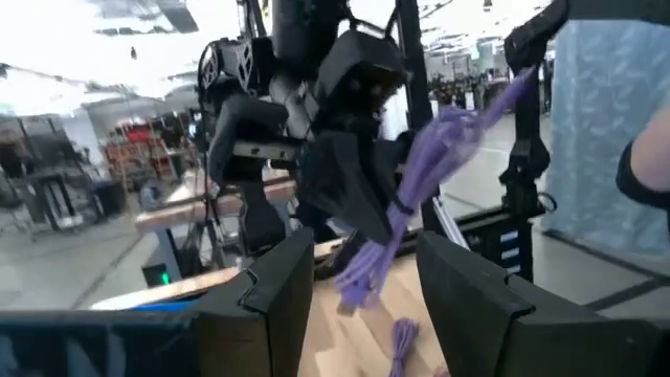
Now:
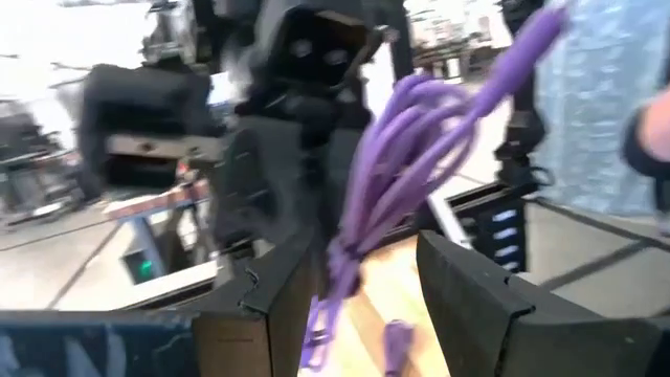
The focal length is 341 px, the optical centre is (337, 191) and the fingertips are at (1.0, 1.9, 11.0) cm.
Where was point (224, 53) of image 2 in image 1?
[274, 83]
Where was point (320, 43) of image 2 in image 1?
[365, 82]
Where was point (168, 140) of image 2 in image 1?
[267, 146]
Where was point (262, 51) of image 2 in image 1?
[328, 86]
